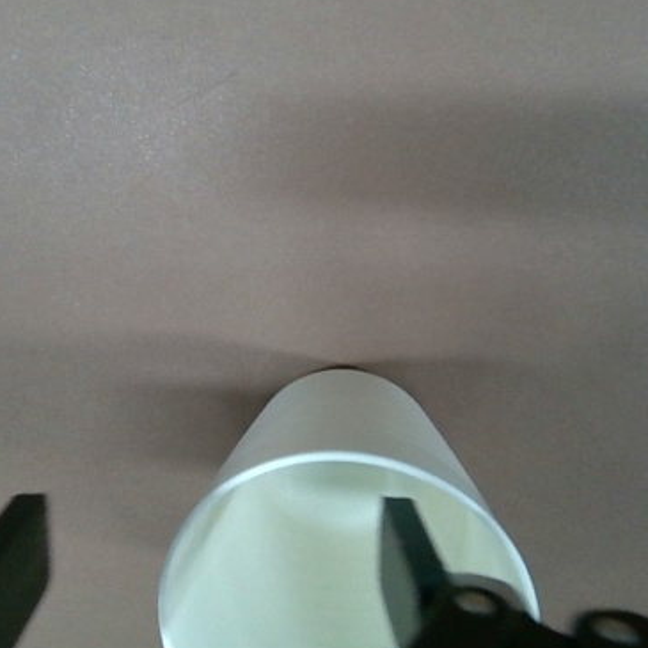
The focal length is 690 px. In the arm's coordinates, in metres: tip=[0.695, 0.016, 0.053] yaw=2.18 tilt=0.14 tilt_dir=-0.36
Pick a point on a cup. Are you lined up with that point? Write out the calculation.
Cup: at (272, 606)
Going straight down, the gripper lands at: (212, 544)
Error right in the image: about 0.012 m
Error up in the image: about -0.023 m
Image right, in the arm's axes = (cos(yaw), sin(yaw)) = (cos(2.18), sin(2.18)) = (-0.572, 0.820)
Image up, in the arm's axes = (-sin(yaw), cos(yaw)) = (-0.820, -0.572)
Move = error right * image right + error up * image up = 0.012 * (-0.572, 0.820) + (-0.023) * (-0.820, -0.572) = (0.012, 0.023) m
Target = tip + move = (0.695, 0.016) + (0.012, 0.023) = (0.707, 0.039) m
Length of the move = sqrt(0.012^2 + 0.023^2) = 0.026 m
Lined up (within 0.02 m)? 0.026 >= 0.02, so no
